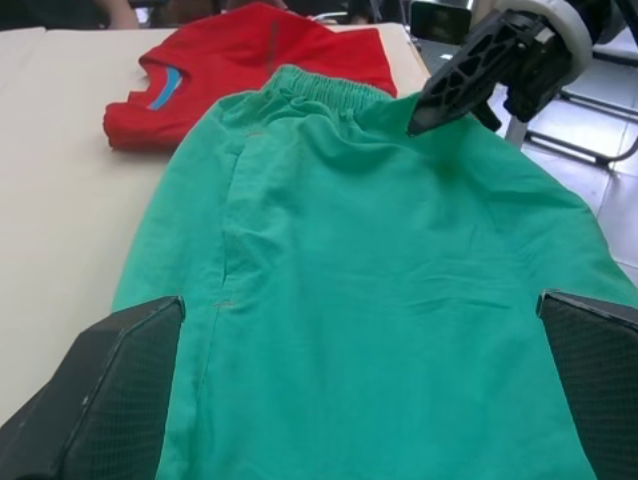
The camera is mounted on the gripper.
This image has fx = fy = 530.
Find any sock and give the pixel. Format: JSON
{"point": null}

